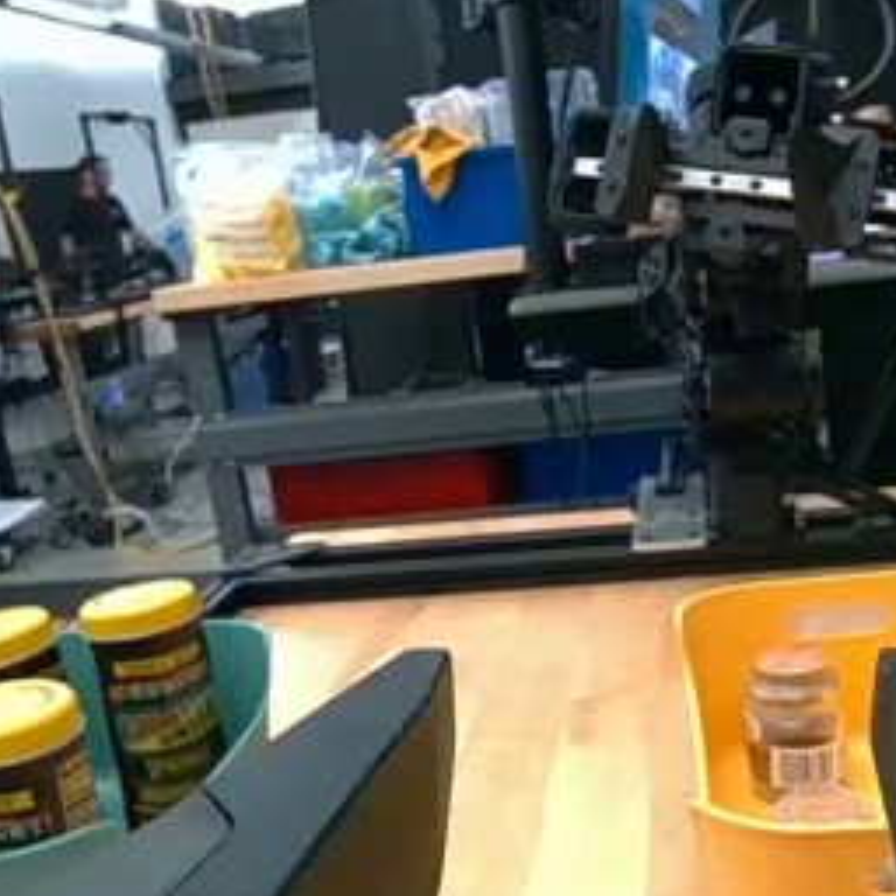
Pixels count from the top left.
[request] Sliding the camera sideways to get the yellow-lidded jar at pixel (1, 733) out of the shot quickest, which way should it move, right or left?
[a] right
[b] left
[reply] a
[request] Suppose the yellow-lidded jar at pixel (1, 733) leans over sideways onto the small jar at pixel (796, 733). Which side of the yellow-lidded jar at pixel (1, 733) should be propped, left or right, camera's view?
[a] left
[b] right
[reply] b
[request] Would cropping away the left half of the photo leave the small jar at pixel (796, 733) in it?
[a] yes
[b] no
[reply] a
